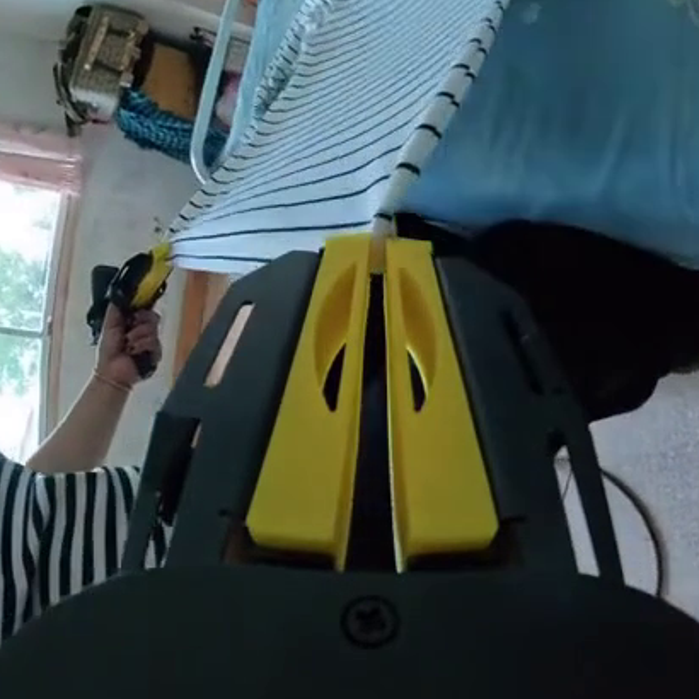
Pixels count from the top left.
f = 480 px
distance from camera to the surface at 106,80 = 2.10 m.
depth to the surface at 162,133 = 2.68 m.
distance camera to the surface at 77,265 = 3.10 m.
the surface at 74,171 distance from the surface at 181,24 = 1.30 m.
